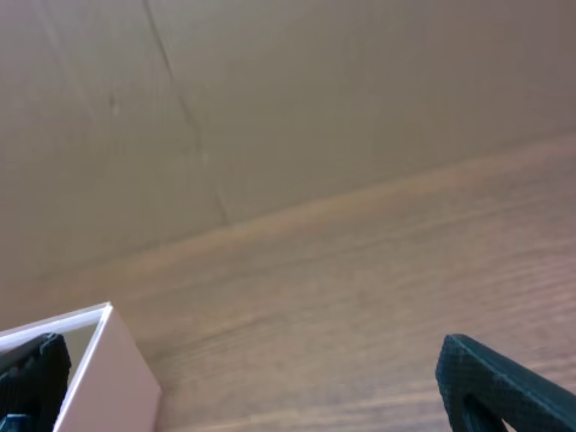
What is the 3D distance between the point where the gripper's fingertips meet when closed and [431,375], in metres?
0.252

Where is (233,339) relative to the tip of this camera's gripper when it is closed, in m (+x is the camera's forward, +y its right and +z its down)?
(0.297, -0.046, 0.090)

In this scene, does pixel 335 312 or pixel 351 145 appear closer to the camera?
pixel 335 312

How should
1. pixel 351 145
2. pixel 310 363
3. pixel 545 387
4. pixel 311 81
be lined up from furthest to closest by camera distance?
pixel 351 145, pixel 311 81, pixel 310 363, pixel 545 387

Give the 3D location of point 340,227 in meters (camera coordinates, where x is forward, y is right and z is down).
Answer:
(0.538, 0.069, 0.015)

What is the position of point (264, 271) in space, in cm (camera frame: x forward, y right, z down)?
(48.8, -3.0, 7.0)

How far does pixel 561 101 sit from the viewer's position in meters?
0.601

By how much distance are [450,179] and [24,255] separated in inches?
27.83

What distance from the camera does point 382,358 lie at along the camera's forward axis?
327 millimetres

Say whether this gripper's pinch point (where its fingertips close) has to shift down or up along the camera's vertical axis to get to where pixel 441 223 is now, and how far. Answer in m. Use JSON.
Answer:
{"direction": "up", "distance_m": 0.025}

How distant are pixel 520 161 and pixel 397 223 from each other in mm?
209

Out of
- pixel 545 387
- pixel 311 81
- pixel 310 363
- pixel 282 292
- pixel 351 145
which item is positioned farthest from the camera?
pixel 351 145

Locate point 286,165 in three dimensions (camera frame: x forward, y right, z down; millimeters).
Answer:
(610, -4, -79)

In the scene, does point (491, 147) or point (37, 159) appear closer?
point (37, 159)

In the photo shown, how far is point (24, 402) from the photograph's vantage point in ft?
0.245

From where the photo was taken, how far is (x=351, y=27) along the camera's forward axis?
535 mm

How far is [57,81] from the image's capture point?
20.77 inches

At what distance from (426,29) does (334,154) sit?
206 millimetres

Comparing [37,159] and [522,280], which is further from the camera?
[37,159]

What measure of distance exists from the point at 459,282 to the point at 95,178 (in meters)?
0.526

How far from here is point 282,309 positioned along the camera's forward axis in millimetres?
416

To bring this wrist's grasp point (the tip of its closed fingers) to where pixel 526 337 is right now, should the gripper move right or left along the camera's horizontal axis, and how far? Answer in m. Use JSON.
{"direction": "right", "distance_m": 0.188}

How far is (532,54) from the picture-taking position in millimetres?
570

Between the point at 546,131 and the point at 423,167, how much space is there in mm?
183

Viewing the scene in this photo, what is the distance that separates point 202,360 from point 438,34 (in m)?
0.514

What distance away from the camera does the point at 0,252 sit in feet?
2.080

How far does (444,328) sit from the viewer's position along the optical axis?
1.111 feet
